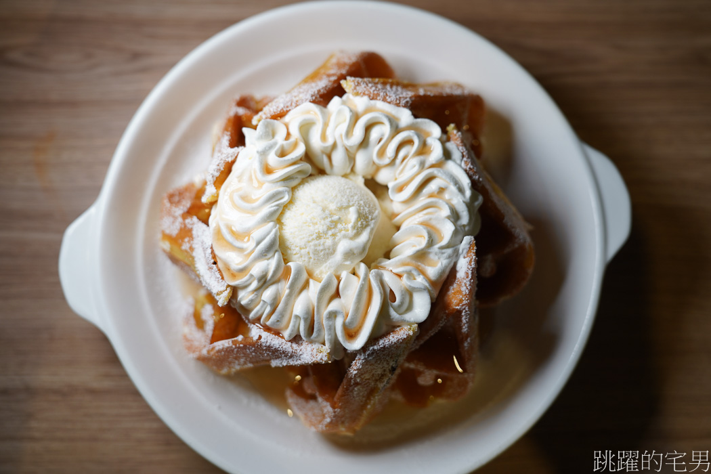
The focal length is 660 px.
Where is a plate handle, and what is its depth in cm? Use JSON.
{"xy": [80, 265], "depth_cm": 35.2}
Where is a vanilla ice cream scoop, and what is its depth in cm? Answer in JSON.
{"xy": [327, 225], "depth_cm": 29.2}
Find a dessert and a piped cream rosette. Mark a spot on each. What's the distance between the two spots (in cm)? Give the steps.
Dessert: at (349, 240), depth ≈ 29.0 cm
Piped cream rosette: at (342, 154), depth ≈ 30.3 cm
Difference in the image plane ≈ 4.0 cm
Depth difference = 30.3 - 29.0 = 1.3 cm
Straight-line distance = √(difference in the image plane² + depth difference²) = √(4.0² + 1.3²) = 4.2 cm
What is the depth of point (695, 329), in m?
0.395
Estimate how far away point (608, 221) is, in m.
0.356
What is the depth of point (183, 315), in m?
0.354
